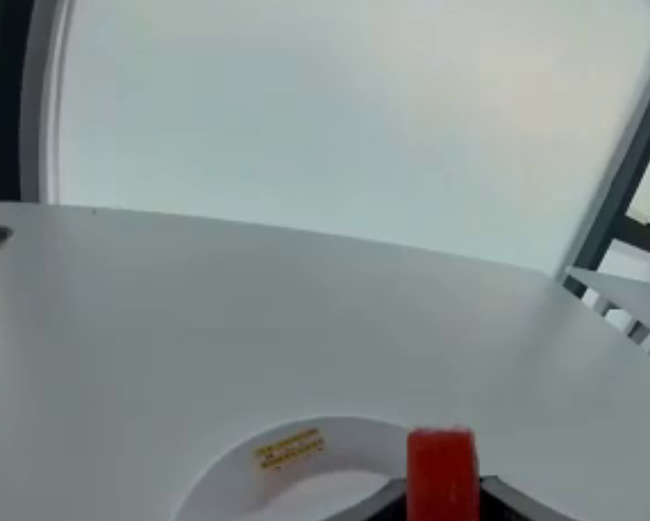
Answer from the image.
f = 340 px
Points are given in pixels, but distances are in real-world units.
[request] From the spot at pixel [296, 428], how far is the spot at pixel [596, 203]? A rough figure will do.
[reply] about 134 centimetres
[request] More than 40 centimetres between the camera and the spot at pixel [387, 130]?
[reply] yes
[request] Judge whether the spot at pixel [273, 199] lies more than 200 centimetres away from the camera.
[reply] no
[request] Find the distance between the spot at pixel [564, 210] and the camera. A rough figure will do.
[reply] about 100 centimetres
